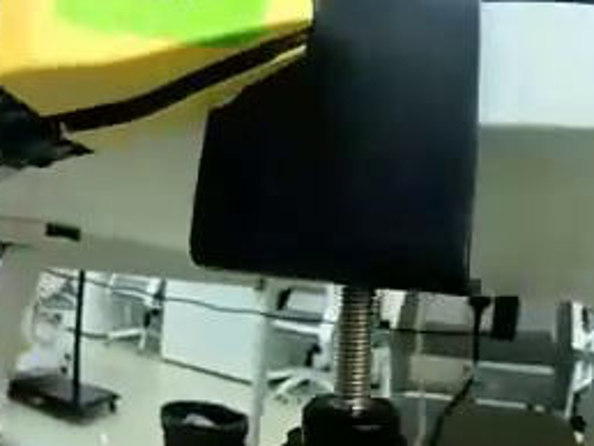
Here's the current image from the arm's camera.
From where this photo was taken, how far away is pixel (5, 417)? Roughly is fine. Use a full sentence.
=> In camera coordinates, pixel (5, 417) has a depth of 148 cm.
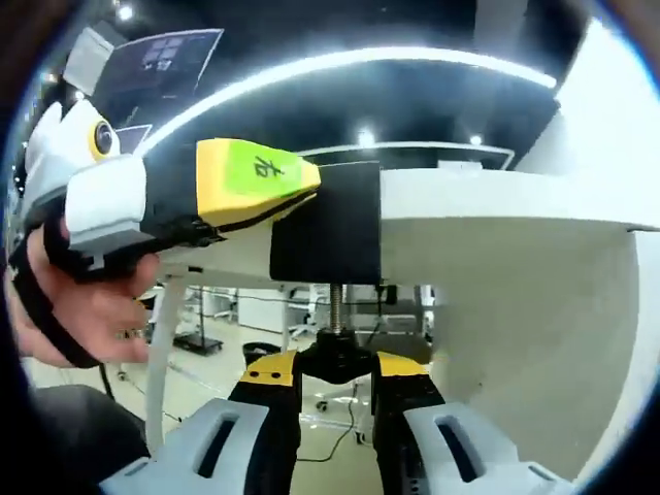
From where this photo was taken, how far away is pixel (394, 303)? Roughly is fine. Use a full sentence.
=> In camera coordinates, pixel (394, 303) has a depth of 62 cm.
